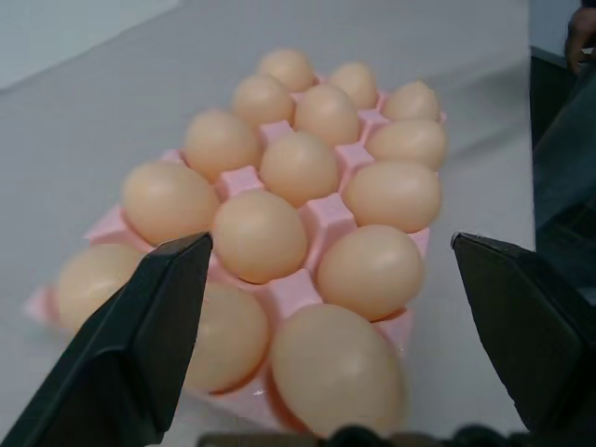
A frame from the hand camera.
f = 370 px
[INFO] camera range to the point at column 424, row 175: 170 millimeters
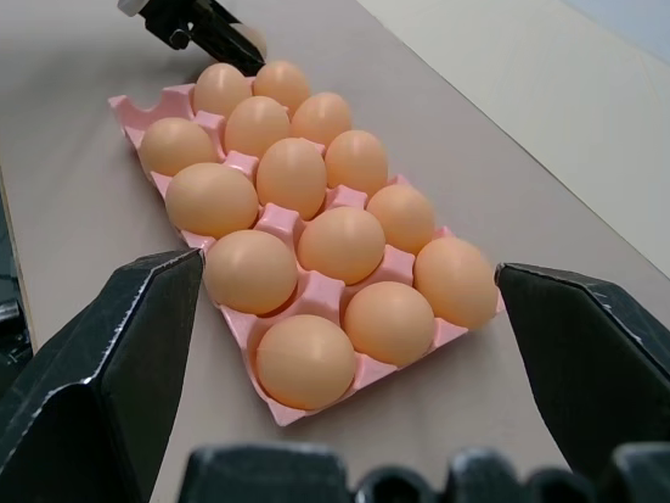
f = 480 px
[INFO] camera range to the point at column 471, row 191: 358 millimeters
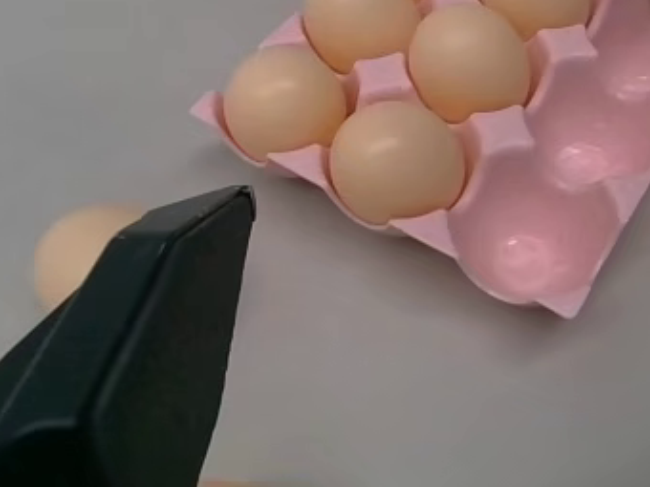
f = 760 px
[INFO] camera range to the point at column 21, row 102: 292 millimeters
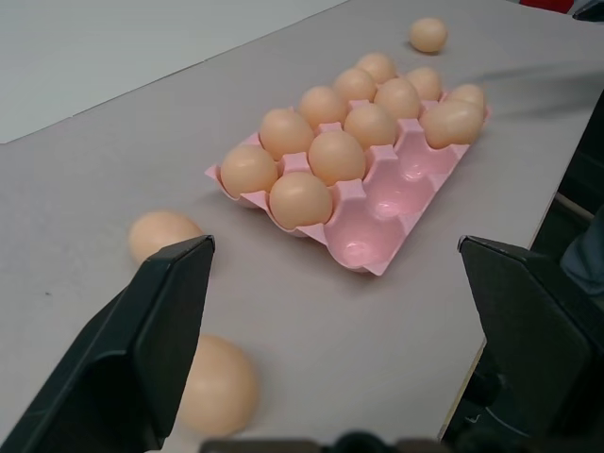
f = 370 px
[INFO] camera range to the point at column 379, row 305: 224 millimeters
